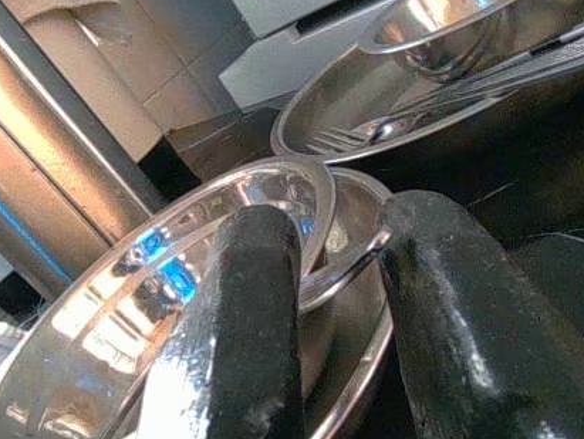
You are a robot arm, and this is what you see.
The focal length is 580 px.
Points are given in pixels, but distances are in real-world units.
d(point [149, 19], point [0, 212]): 0.347 metres.
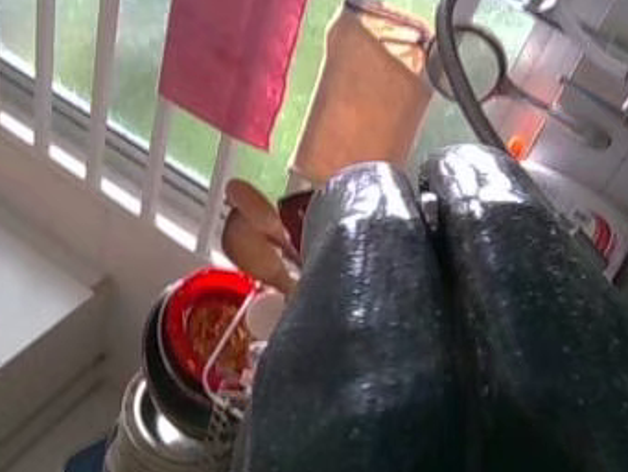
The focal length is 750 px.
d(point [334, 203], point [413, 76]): 0.706 metres.
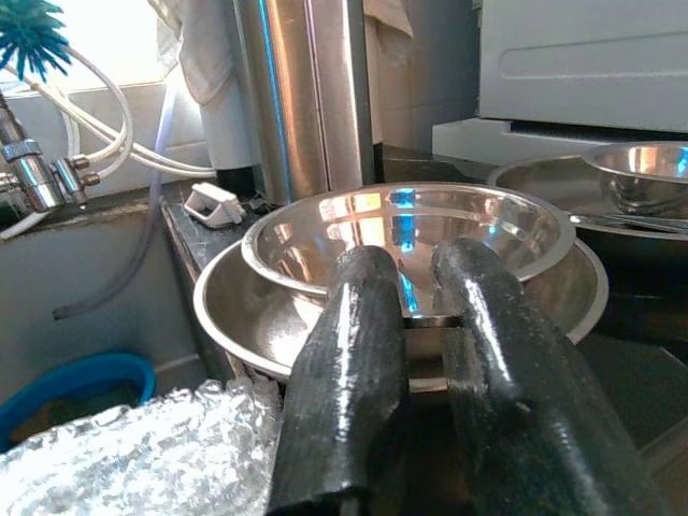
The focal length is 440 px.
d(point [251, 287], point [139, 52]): 0.445 metres.
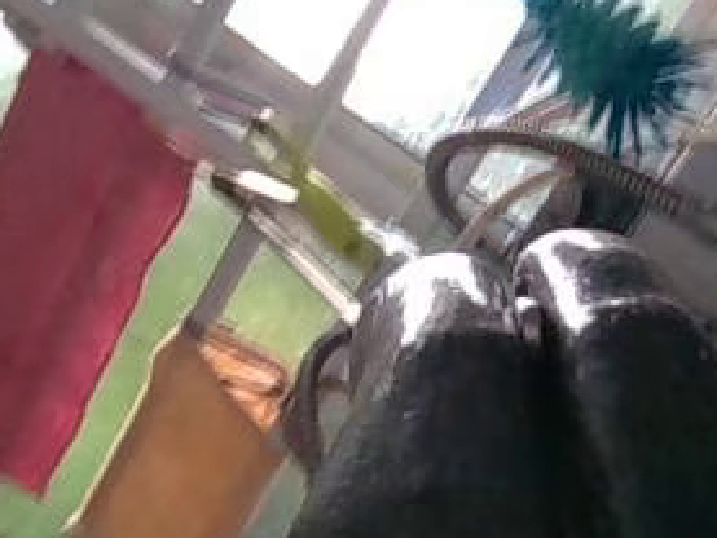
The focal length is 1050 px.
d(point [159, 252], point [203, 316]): 0.058 metres.
